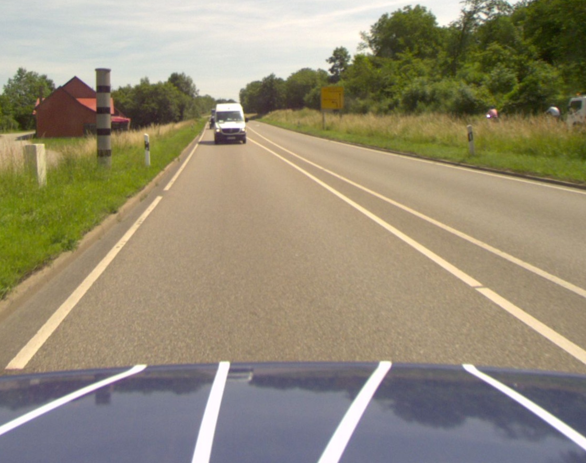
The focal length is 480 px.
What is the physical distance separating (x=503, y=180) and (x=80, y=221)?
32.4 feet

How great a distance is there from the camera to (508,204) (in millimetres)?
9264

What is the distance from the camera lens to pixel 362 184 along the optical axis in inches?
464

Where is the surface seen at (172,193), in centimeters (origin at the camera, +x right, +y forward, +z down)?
(-282, 1086, -87)

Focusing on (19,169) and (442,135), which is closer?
(19,169)

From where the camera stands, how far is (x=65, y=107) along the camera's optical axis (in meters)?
55.2

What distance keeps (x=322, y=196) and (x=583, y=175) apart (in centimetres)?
562

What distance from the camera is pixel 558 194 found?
10.3 metres

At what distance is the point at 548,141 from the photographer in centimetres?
1454

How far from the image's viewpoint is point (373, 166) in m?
15.6

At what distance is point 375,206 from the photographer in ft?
29.9

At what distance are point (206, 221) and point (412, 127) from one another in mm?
19991

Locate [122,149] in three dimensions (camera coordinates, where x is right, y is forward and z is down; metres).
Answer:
(-6.81, 17.92, -3.19)

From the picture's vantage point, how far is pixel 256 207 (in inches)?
354

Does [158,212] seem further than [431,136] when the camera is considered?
No

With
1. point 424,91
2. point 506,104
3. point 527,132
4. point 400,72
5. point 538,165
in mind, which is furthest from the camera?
point 400,72

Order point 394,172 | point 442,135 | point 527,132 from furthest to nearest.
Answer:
point 442,135
point 527,132
point 394,172

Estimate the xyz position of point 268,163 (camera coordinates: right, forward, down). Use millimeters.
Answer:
(-939, 16898, -2417)

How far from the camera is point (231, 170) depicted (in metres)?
15.5

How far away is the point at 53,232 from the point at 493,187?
9205mm

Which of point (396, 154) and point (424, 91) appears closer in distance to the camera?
point (396, 154)

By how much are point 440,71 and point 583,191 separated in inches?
2284

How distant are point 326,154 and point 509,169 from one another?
854 cm
